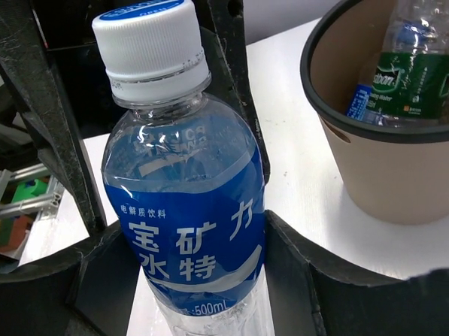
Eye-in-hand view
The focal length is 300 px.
From the camera's perspective, if the gripper moves sideways to knock the green-labelled bottle at x=411, y=79 aside, is the gripper side farthest from the green-labelled bottle at x=411, y=79 its right or left? Format: JSON
Answer: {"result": "left"}
If a hook dragged the brown bin at x=389, y=173 horizontally until it lined up with the picture's centre, would it move left or right? Format: JSON
Answer: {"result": "left"}
